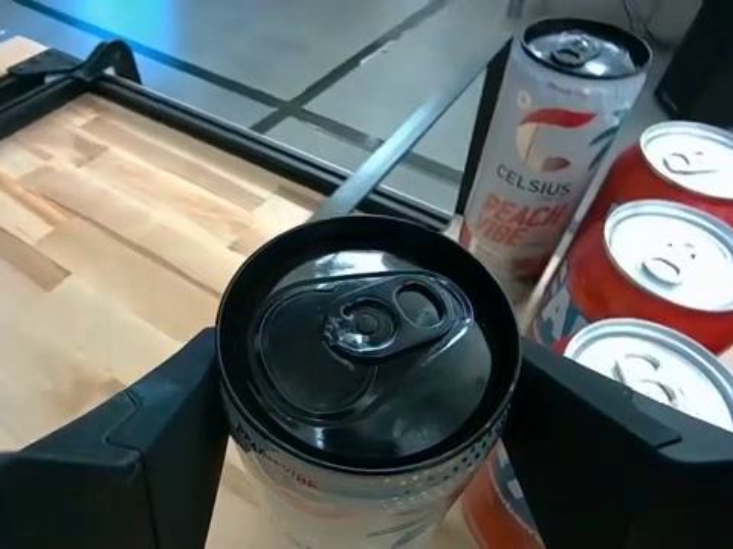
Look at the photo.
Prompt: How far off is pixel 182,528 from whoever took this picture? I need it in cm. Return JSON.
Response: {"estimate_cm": 7.2}

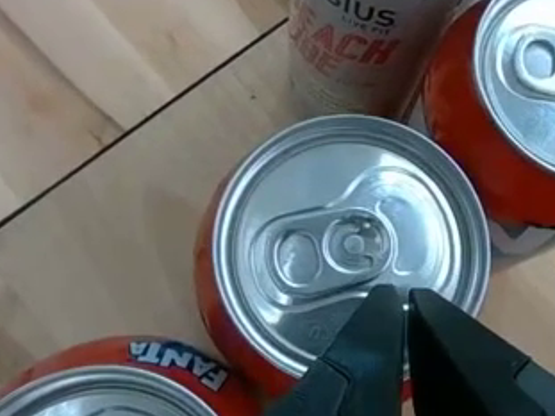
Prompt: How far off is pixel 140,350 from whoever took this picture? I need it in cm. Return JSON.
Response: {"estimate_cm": 11.5}

